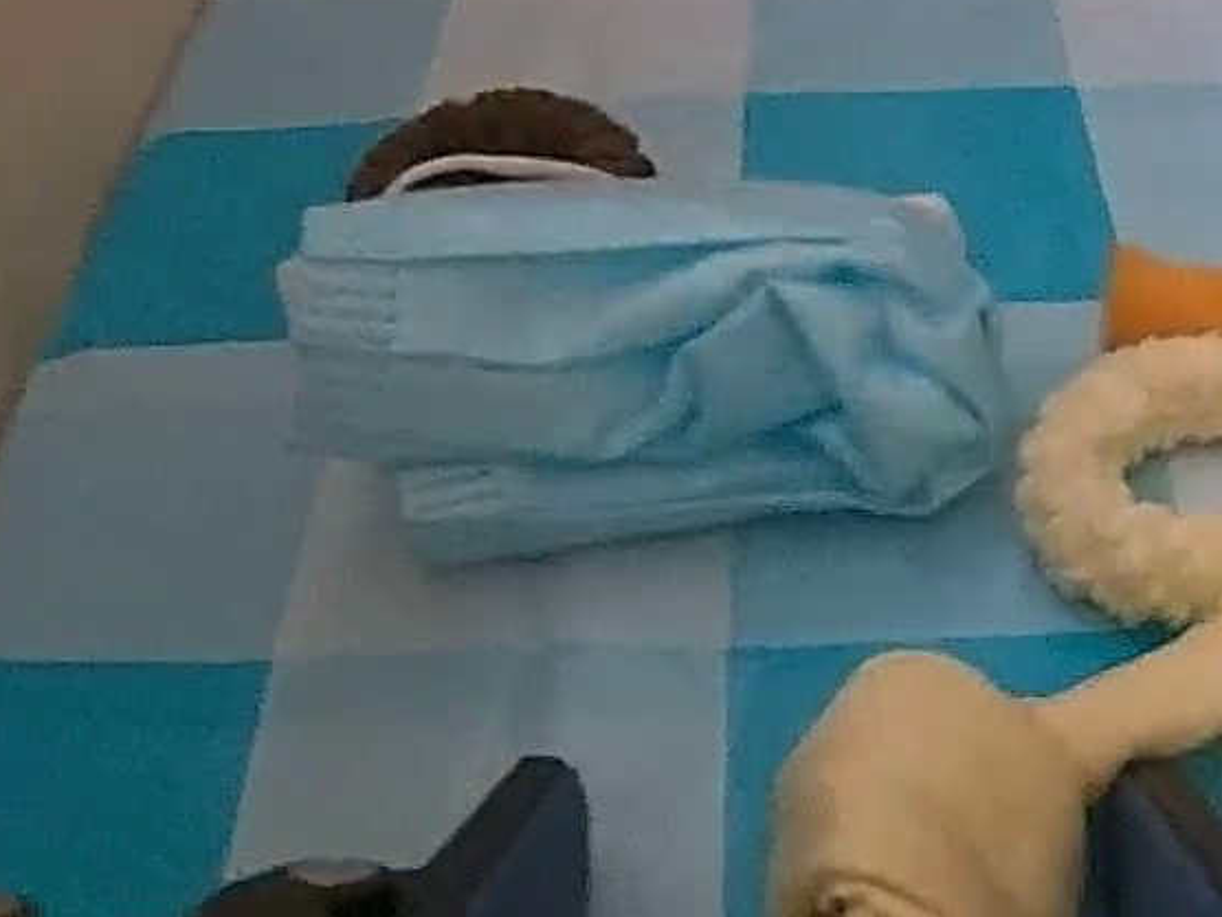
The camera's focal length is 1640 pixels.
For a robot that picked up the bundled blue mask seen at 570,366, which way would it carry it to reach the cream knotted cloth strip seen at 937,801, left or right in the frame? right
To get to the bundled blue mask seen at 570,366, what vertical direction in the photo does the cream knotted cloth strip seen at 937,801 need to move in? up
Is the bundled blue mask seen at 570,366 less wide than 9 cm? True or false? true
